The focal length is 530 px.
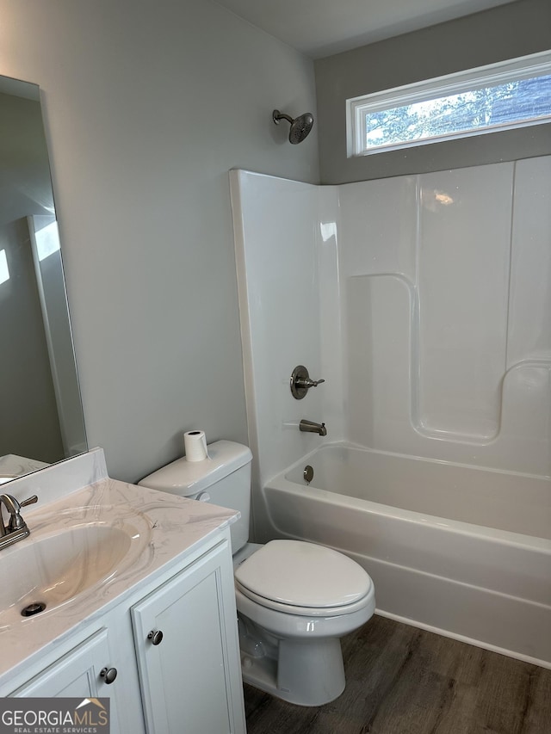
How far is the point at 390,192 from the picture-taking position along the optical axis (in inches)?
105

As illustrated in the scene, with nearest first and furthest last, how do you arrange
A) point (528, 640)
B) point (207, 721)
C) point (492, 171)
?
point (207, 721) < point (528, 640) < point (492, 171)

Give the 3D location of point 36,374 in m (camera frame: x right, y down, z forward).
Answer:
(-0.70, 0.02, 1.54)

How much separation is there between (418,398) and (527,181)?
1.16 m

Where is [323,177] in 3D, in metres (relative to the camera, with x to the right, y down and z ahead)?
(0.26, -1.04, 2.87)

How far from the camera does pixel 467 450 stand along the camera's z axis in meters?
2.70

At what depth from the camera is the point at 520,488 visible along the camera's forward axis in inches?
101

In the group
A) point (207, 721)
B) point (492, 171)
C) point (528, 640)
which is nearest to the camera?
point (207, 721)

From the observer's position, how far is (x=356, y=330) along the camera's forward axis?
9.51 ft

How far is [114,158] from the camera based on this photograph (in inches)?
66.8

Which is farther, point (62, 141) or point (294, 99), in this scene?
point (294, 99)

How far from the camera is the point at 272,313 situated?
2.46 m

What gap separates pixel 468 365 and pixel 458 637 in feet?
4.05

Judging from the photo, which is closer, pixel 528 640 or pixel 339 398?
pixel 528 640

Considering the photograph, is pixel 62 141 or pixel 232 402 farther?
pixel 232 402

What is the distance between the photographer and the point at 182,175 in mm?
1970

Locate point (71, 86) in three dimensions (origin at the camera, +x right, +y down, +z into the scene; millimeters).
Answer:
(-602, -827, 1547)

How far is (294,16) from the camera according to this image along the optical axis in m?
2.21

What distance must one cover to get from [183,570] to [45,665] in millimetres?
370

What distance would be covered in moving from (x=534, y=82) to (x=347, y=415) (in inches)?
72.9

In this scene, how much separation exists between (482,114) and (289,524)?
2.13 meters

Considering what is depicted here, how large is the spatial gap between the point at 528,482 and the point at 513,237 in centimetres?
117

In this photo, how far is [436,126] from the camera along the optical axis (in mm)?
2605
